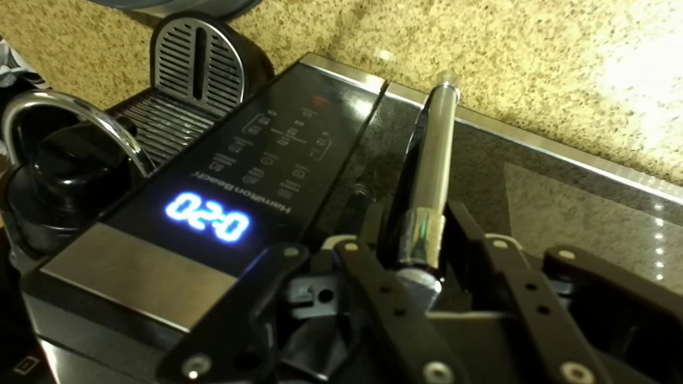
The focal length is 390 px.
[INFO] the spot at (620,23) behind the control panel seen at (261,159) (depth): 8.1 centimeters
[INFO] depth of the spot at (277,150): 22.0 centimeters
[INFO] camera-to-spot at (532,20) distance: 30.4 centimeters
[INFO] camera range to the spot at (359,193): 21.2 centimeters
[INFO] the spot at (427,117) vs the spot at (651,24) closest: The spot at (427,117)
